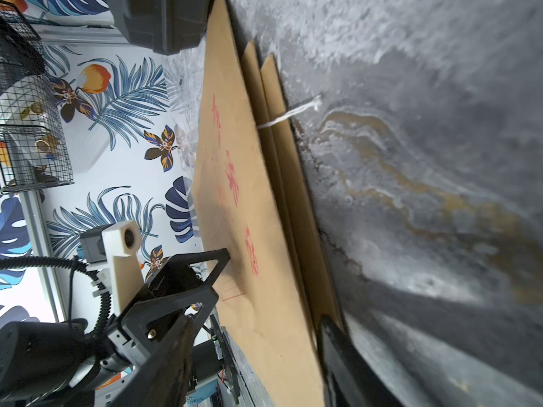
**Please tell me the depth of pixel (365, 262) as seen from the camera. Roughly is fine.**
~88 mm

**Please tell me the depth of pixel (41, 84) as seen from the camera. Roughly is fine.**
~490 mm

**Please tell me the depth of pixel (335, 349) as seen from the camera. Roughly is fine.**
~76 mm

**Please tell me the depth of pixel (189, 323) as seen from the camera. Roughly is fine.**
~90 mm

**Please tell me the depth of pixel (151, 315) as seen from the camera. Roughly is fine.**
~200 mm

